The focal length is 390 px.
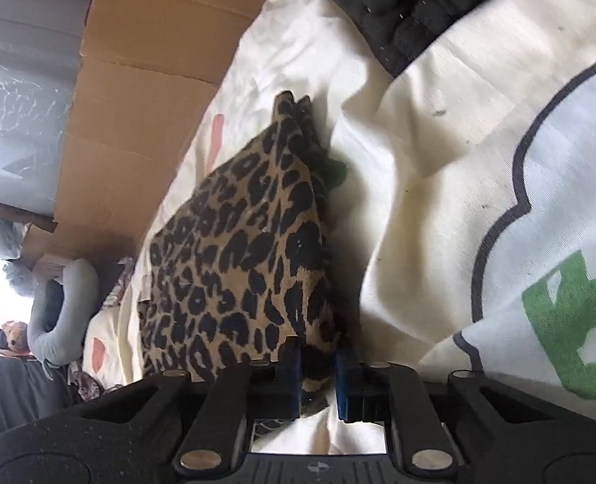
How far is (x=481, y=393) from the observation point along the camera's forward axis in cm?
7.6

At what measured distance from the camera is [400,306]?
138 millimetres

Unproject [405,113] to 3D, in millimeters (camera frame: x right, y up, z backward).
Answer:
(49, 60, -172)

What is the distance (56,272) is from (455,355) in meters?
1.032

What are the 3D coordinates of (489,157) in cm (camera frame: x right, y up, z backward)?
(6.4, 2.9, -12.0)

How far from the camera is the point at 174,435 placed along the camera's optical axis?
0.068m

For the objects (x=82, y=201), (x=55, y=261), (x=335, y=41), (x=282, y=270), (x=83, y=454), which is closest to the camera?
(x=83, y=454)

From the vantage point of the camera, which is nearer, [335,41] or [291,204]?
[291,204]

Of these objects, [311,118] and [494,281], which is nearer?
[494,281]

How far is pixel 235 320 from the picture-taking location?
0.689ft

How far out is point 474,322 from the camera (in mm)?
119

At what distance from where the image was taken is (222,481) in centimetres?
5.2

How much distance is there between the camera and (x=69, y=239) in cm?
82.9

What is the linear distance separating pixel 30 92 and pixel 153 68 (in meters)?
0.285

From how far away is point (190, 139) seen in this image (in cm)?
61.0

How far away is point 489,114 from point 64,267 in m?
1.013

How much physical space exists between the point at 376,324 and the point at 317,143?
4.72 inches

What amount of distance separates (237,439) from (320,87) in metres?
0.229

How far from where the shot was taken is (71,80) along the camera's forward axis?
55.3 cm

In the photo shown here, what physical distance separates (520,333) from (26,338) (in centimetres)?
115.1

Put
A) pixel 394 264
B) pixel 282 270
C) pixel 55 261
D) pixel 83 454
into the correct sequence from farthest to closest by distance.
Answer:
1. pixel 55 261
2. pixel 282 270
3. pixel 394 264
4. pixel 83 454

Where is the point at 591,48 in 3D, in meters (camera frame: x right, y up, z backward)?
(0.094, 0.065, -0.090)

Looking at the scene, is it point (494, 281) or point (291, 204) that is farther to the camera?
point (291, 204)
